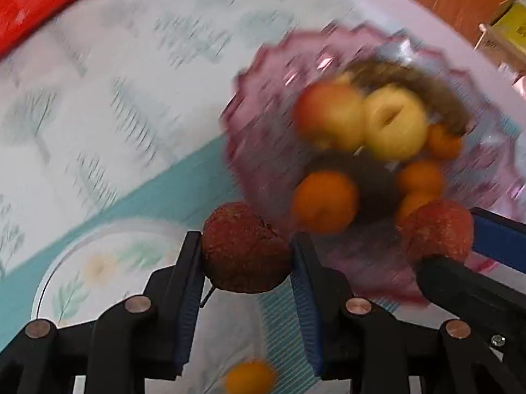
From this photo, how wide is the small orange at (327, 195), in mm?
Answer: 47 mm.
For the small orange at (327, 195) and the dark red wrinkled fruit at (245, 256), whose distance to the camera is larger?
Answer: The small orange.
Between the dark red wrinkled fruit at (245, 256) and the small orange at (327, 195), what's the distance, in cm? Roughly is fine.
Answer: 13 cm.
